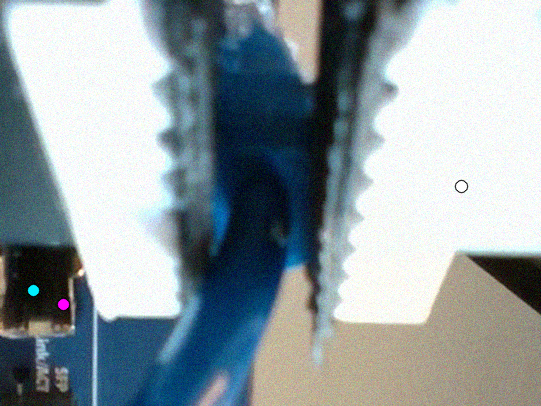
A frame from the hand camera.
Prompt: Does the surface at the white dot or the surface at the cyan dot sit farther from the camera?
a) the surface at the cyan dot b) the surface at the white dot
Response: a)

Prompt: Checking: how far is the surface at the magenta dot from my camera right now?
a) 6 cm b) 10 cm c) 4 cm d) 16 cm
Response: d)

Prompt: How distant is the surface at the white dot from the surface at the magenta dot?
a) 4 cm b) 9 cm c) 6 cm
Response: b)

